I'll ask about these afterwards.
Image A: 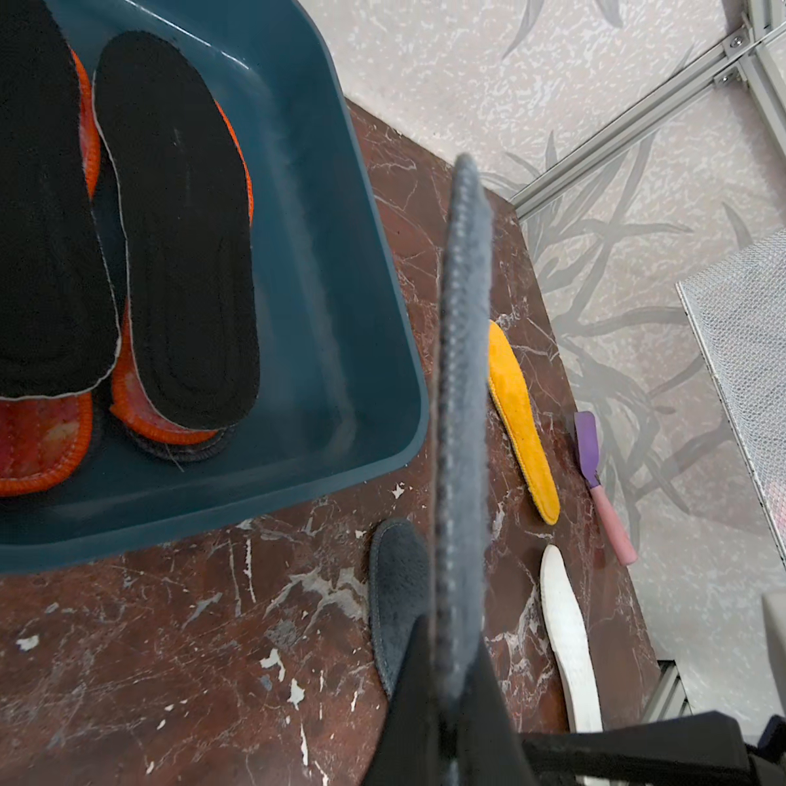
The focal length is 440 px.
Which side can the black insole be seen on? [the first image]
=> Left
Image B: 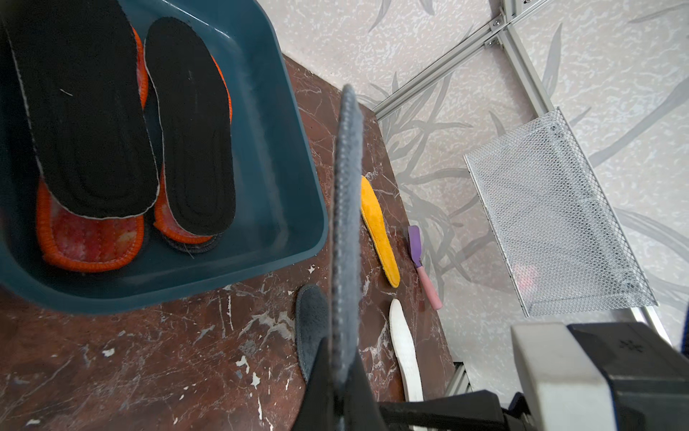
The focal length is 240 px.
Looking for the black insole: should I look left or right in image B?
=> Left
